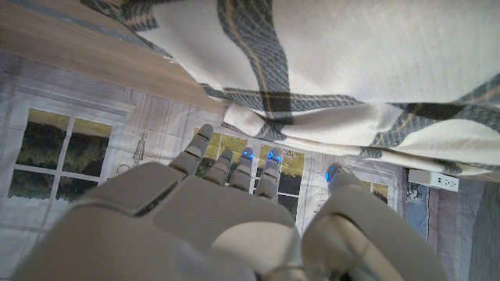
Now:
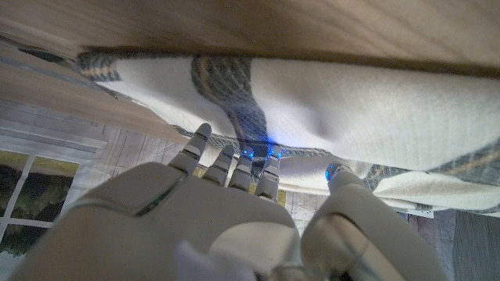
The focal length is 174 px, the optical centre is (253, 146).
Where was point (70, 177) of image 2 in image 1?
[106, 138]
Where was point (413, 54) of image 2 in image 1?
out of view
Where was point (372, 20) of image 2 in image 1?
out of view
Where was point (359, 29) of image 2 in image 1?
out of view
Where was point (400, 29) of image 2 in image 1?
out of view
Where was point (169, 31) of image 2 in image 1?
out of view
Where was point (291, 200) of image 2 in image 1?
[308, 167]
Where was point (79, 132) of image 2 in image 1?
[109, 96]
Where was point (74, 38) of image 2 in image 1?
out of view
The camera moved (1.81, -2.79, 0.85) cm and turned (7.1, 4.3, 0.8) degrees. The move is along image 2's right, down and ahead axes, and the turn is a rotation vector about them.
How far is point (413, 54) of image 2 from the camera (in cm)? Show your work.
In image 1: out of view, so can't triangulate
Depth ≈ 8.1 cm
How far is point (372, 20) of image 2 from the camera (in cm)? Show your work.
In image 1: out of view, so can't triangulate
Depth ≈ 7.1 cm
